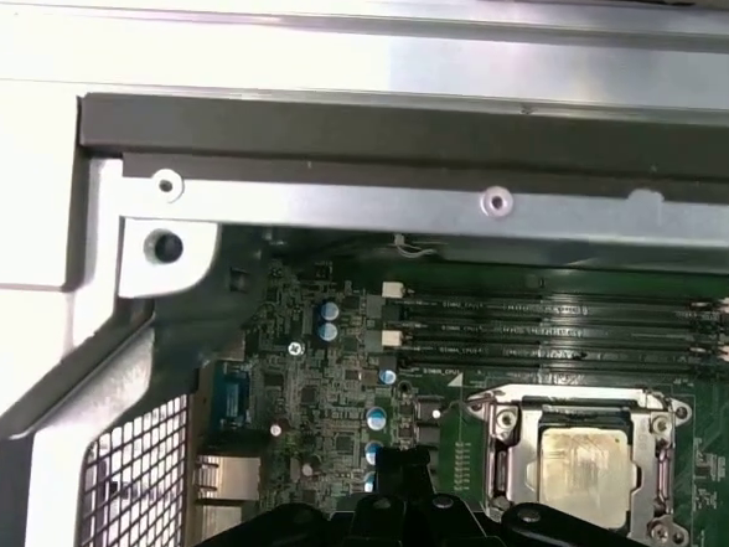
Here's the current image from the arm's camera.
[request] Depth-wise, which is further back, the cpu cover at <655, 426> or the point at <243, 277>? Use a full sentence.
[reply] Comparing how far the cpu cover at <655, 426> and the point at <243, 277> are from the camera, the farther is the cpu cover at <655, 426>.
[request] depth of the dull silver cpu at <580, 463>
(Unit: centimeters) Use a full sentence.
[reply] The range from the camera to the dull silver cpu at <580, 463> is 21.1 cm.
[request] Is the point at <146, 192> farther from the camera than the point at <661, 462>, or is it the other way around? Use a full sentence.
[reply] Given the point at <146, 192> and the point at <661, 462>, the farther one from the lens is the point at <661, 462>.
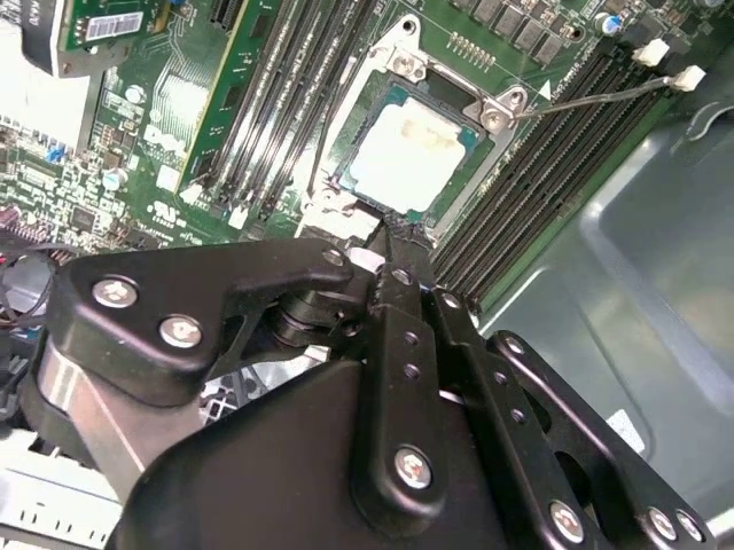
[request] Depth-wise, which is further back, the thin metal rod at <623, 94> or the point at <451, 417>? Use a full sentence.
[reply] Comparing how far the thin metal rod at <623, 94> and the point at <451, 417> are from the camera, the farther is the thin metal rod at <623, 94>.
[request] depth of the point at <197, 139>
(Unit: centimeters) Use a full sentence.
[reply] The range from the camera to the point at <197, 139> is 18.2 cm.
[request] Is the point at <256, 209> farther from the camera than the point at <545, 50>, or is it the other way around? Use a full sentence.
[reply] Given the point at <256, 209> and the point at <545, 50>, the farther one from the lens is the point at <256, 209>.
